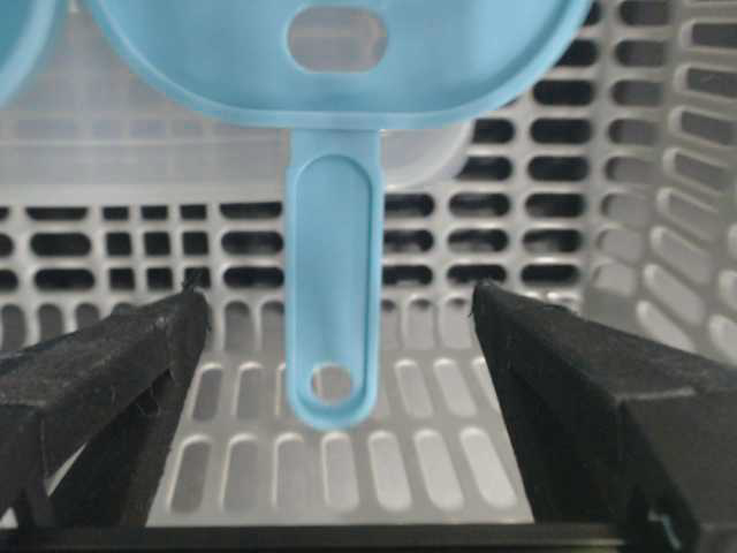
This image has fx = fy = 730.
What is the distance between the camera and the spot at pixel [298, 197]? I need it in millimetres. 189 millimetres
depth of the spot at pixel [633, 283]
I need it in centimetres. 27.3 centimetres
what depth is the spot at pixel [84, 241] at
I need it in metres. 0.276 metres
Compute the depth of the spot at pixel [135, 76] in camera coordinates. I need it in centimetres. 18.7 centimetres
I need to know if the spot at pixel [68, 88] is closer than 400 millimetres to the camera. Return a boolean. true
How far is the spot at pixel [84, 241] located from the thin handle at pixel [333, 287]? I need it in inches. 5.0 inches
